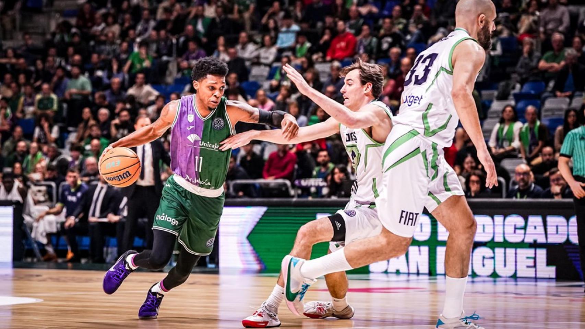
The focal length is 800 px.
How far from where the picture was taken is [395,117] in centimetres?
501

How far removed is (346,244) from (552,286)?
450cm

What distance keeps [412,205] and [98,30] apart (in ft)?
56.2

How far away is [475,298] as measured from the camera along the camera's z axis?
755 cm

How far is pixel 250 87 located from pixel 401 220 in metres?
12.1

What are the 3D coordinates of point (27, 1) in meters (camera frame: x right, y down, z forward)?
(-7.39, -4.54, 22.36)

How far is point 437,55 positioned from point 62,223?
10.2 metres

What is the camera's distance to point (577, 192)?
7973mm

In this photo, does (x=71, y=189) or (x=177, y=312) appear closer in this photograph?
(x=177, y=312)

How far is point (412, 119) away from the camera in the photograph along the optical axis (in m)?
4.82

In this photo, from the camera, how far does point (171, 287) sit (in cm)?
591

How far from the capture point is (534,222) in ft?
32.0

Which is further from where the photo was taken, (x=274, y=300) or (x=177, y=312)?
(x=177, y=312)

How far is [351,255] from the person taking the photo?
4.81 meters

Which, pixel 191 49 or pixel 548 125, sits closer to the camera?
pixel 548 125

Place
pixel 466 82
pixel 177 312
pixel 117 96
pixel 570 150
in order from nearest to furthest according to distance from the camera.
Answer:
pixel 466 82 → pixel 177 312 → pixel 570 150 → pixel 117 96

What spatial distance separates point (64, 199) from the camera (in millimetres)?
13656

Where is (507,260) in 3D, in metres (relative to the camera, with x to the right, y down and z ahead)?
(2.66, 1.19, 9.91)

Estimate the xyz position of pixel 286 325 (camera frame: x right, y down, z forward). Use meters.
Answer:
(-0.04, 1.07, 5.30)

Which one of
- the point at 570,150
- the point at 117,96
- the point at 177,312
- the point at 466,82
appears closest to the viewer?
the point at 466,82

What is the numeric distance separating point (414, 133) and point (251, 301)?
2.86 meters

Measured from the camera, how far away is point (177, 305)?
22.2 feet

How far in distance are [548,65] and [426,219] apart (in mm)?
4528
